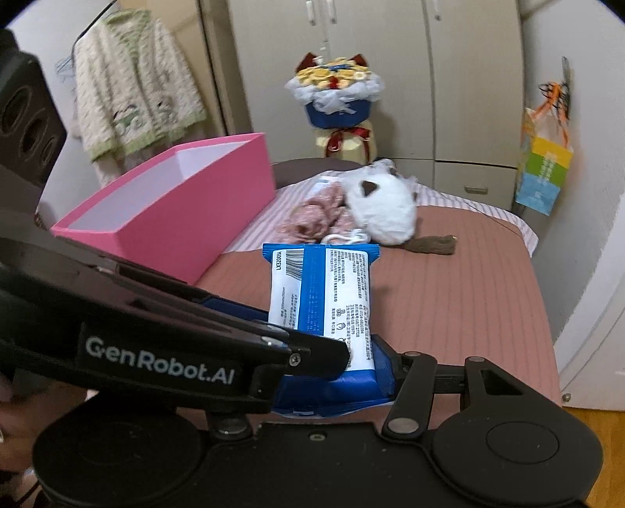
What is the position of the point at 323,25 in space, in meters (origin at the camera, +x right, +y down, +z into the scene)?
(0.026, -0.864, 0.728)

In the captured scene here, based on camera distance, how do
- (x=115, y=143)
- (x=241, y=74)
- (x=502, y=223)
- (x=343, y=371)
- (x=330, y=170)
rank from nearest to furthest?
(x=343, y=371), (x=502, y=223), (x=330, y=170), (x=115, y=143), (x=241, y=74)

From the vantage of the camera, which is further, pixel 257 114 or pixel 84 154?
pixel 84 154

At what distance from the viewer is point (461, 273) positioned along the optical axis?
10.79 inches

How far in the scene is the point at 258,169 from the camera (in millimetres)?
402

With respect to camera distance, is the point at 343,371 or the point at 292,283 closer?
the point at 343,371

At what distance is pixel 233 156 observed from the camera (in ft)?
1.115

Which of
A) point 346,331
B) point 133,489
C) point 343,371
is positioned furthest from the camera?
point 346,331

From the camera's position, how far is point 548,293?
0.615 m

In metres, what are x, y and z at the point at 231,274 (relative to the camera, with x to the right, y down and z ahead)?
(-0.095, -0.001, 0.317)

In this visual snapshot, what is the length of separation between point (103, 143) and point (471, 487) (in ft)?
3.889

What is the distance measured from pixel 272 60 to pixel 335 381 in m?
1.128

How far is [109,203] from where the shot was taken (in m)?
0.358

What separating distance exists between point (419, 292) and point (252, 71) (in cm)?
107.1

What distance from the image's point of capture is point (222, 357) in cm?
7.2

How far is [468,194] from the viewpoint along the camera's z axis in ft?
3.297

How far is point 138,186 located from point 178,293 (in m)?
0.391

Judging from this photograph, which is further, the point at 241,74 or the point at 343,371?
the point at 241,74

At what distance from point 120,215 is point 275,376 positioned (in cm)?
44.5

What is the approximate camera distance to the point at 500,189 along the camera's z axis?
94.3 centimetres

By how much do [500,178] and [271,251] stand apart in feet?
3.613

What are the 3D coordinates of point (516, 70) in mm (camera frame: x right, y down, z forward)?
(694, -711, 628)

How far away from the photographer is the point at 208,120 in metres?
1.170
